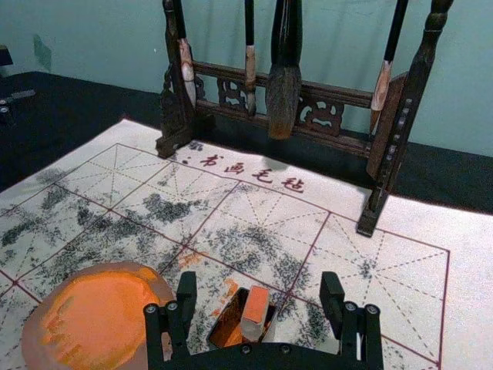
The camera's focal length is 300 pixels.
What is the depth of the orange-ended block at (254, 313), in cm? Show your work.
Physical size ≈ 1.2 cm
Edges: (242, 311), (267, 315)
Size in pixels = √((267 - 242)² + (315 - 311)²) = 25 px
Distance from the camera = focal length · physical size / size in pixels = 300 · 1.2 / 25 = 14.4 cm
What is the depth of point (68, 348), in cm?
19.2
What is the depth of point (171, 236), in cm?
27.9
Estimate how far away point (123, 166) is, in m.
0.371
